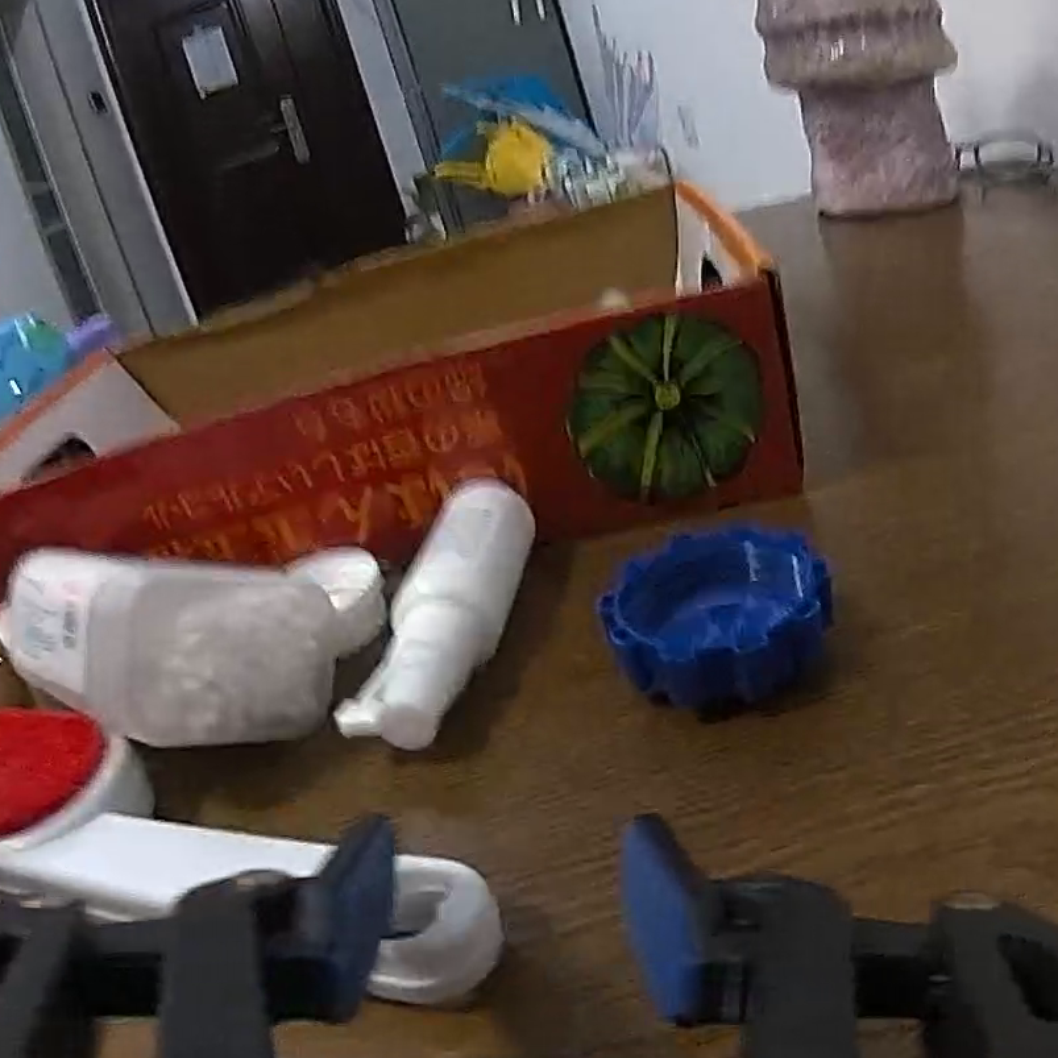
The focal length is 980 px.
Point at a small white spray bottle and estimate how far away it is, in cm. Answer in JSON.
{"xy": [449, 623], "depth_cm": 24.2}
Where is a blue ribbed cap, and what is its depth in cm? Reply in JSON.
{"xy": [717, 613], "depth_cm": 22.0}
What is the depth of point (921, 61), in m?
0.527
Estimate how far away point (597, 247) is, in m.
0.473
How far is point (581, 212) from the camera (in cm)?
46.5
